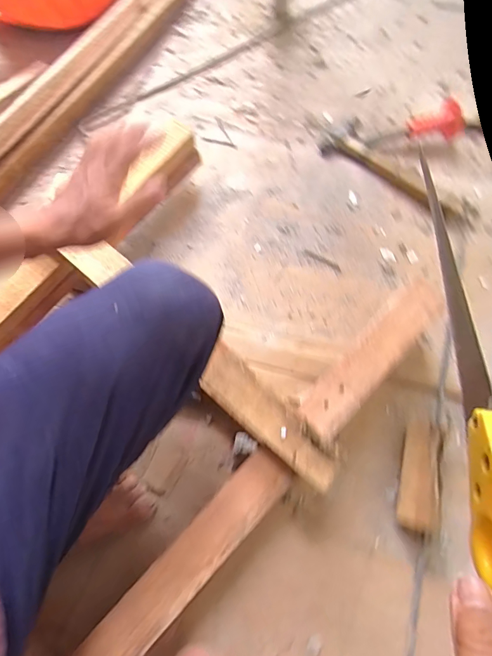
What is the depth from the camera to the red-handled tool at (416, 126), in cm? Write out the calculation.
Edge pixels: (366, 146), (457, 101)
True size parallel to the image plane: about 20.7 cm
Size in pixels = sqrt((457 - 366)^2 + (146 - 101)^2) = 102 px
Focal length: about 370 px
Depth = focal length * true size / size in pixels = 370 * 20.7 / 102 = 75.1 cm
